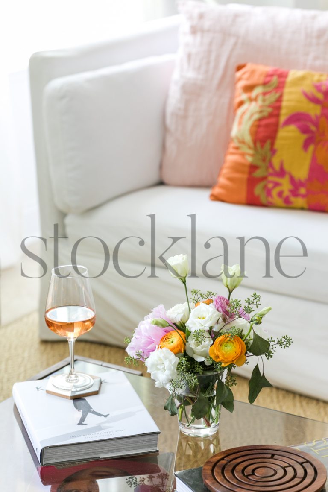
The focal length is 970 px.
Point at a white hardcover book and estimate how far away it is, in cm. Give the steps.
Position in the image: (86, 422)
Edges: (21, 416), (156, 426)
Size in pixels = sqrt((156 - 21)^2 + (426 - 416)^2) = 135 px
Real size ≈ 23.7 cm
Distance from the camera = focal length * real size / size in pixels = 970 * 23.7 / 135 = 170.3 cm
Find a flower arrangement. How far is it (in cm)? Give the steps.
Position in the image: (203, 346)
Edges: (171, 414), (239, 266)
Size in pixels = sqrt((239 - 171)^2 + (414 - 266)^2) = 163 px
Real size ≈ 27.3 cm
Distance from the camera = focal length * real size / size in pixels = 970 * 27.3 / 163 = 162.5 cm
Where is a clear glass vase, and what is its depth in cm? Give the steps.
Position in the image: (206, 402)
Edges: (192, 435), (208, 371)
Size in pixels = sqrt((208 - 192)^2 + (435 - 371)^2) = 66 px
Real size ≈ 11.3 cm
Distance from the camera = focal length * real size / size in pixels = 970 * 11.3 / 66 = 166.1 cm
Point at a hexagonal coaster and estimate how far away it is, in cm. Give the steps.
Position in the image: (72, 392)
Edges: (45, 390), (99, 388)
Size in pixels = sqrt((99 - 45)^2 + (390 - 388)^2) = 54 px
Real size ≈ 9.8 cm
Distance from the camera = focal length * real size / size in pixels = 970 * 9.8 / 54 = 176.0 cm
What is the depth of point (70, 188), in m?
2.61
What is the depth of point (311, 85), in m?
2.51
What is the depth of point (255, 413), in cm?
178.5
